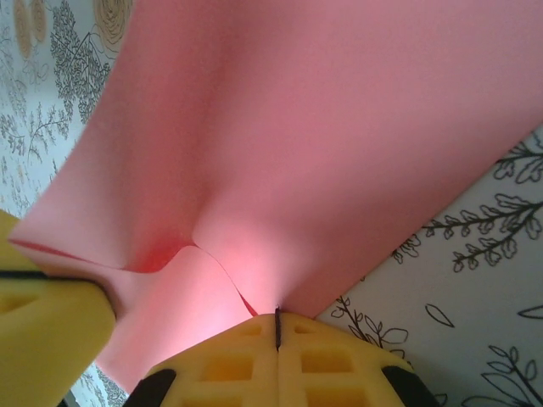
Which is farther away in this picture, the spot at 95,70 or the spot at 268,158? the spot at 95,70
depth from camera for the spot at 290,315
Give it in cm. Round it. ~9 centimetres
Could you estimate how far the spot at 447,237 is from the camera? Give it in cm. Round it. ~6 centimetres
